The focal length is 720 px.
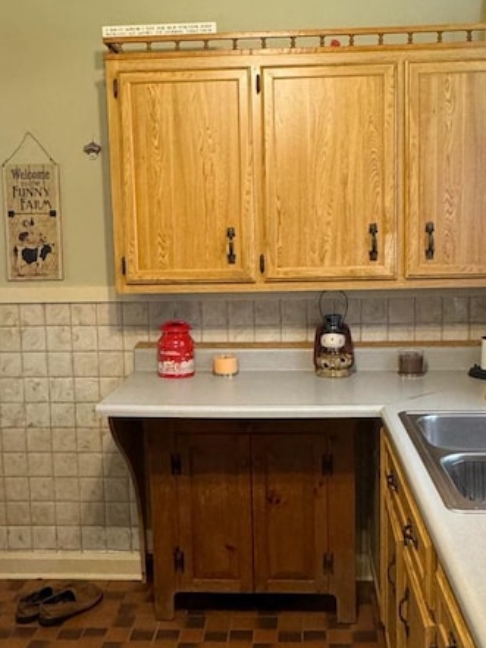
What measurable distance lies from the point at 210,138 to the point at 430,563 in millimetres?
1703

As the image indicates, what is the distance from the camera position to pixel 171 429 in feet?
8.84

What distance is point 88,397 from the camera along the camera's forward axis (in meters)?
3.11

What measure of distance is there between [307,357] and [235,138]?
937 millimetres

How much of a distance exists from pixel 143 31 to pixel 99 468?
181 centimetres

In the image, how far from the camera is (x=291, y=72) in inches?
102

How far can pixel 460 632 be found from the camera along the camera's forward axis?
1.24 m

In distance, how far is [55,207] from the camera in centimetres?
302

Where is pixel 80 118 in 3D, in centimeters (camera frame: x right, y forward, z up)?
(-67, 296, 84)

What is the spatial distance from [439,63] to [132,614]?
239cm

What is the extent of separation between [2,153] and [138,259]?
2.69ft

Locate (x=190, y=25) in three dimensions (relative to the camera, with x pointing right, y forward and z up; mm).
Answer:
(-205, 2810, 1166)

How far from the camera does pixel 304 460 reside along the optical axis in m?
2.71

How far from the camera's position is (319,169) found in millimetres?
2623

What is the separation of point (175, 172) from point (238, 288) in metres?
0.49

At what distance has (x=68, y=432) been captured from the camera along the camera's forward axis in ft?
10.3

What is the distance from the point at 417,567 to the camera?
169 cm

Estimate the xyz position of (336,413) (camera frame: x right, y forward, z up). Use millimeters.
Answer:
(319, 2438, -303)
